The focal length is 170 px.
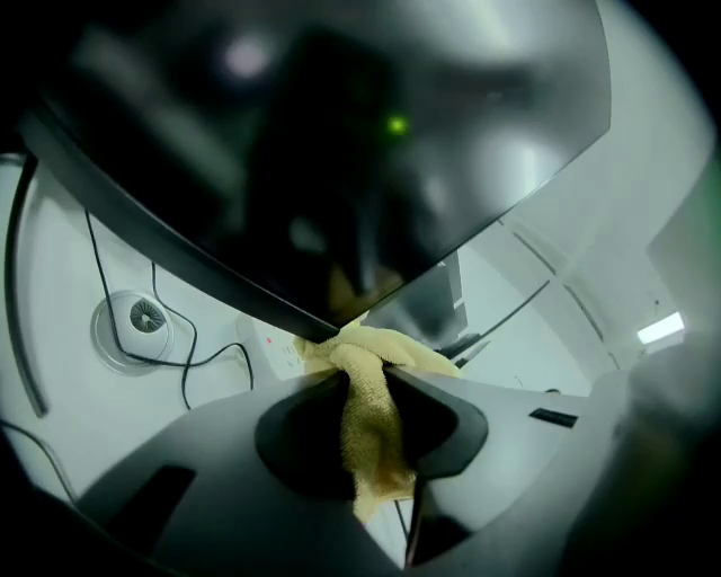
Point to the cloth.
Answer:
[372, 417]

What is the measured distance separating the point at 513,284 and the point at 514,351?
1194mm

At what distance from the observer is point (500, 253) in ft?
9.321

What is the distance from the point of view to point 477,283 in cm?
286.4

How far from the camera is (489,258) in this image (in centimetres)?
291.6

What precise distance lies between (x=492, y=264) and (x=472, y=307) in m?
0.990

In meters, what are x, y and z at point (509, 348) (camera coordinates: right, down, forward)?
(2.410, 1.034, 2.169)

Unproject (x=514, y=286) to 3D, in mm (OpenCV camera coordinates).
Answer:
(2771, 22, 2494)

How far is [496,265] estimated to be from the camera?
280.6cm

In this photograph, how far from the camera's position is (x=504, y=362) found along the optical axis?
84.14 inches

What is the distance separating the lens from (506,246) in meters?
2.828

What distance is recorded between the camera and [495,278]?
2.726 meters

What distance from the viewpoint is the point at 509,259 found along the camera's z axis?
8.876 feet
